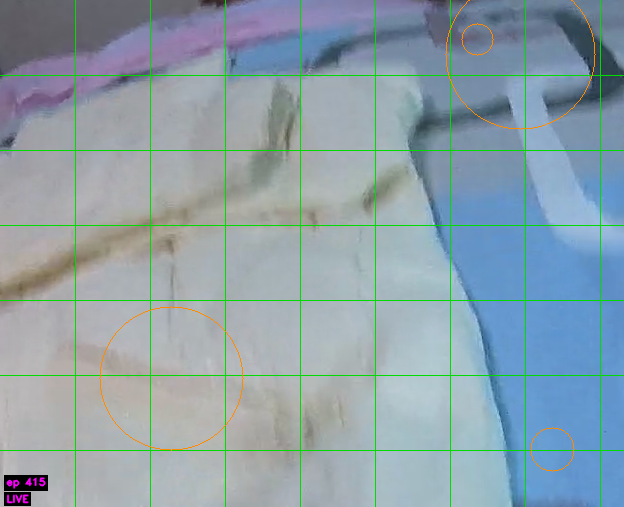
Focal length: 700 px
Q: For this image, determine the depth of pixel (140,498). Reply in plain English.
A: Depth: 25.8 cm.
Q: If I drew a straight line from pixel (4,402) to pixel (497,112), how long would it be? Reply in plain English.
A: The distance is about 38.2 cm.
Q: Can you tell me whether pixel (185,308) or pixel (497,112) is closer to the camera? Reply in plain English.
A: Pixel (185,308) is closest.
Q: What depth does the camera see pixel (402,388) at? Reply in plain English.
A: Its depth is about 26.0 cm.
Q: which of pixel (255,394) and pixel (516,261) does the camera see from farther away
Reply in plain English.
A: Probably pixel (516,261).
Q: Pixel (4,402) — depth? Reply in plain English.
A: Roughly 32.8 cm from the viewpoint.
